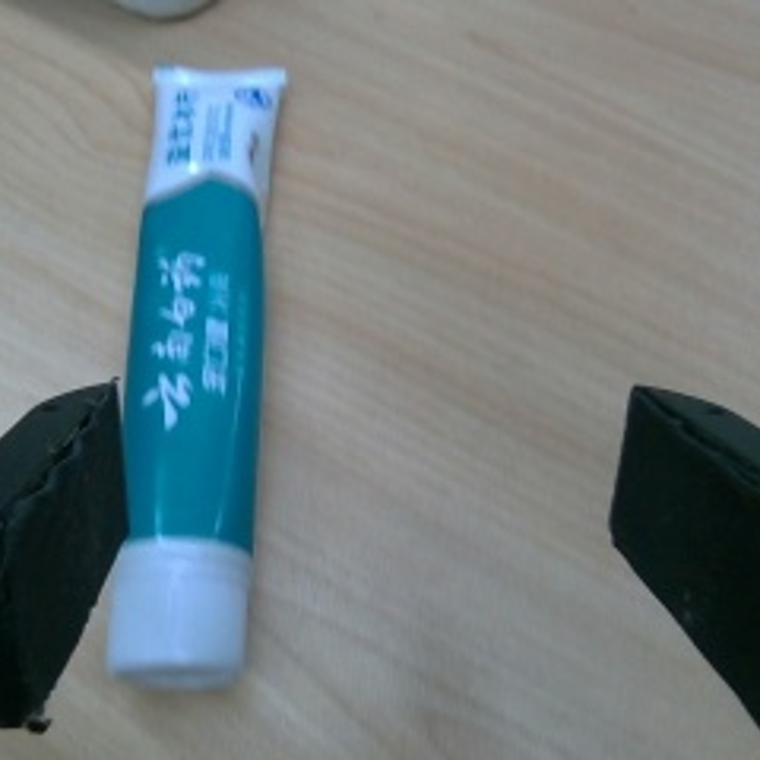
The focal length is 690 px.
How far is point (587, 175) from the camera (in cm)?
23.1
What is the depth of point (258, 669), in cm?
15.2
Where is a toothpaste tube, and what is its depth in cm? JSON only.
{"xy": [194, 334], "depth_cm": 16.6}
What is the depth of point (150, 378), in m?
0.16
